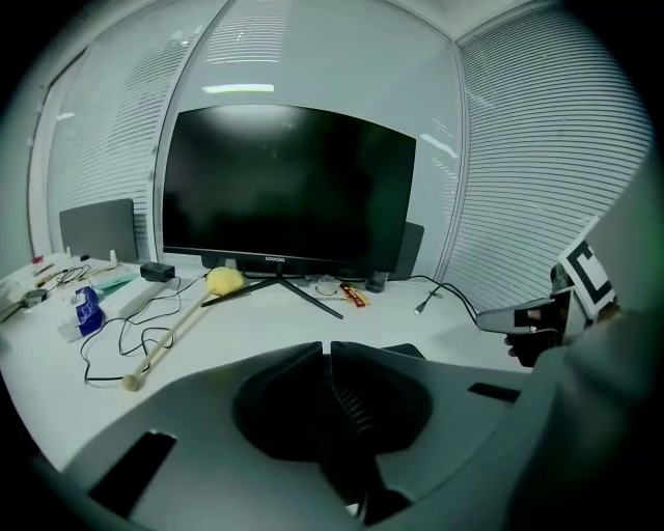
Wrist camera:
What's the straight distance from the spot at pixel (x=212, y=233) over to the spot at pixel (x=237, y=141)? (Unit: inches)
8.1 inches
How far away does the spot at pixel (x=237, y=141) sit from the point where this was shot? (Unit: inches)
9.7 inches
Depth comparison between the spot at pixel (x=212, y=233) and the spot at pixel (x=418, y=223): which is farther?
the spot at pixel (x=418, y=223)
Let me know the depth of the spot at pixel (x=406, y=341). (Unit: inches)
11.7 inches
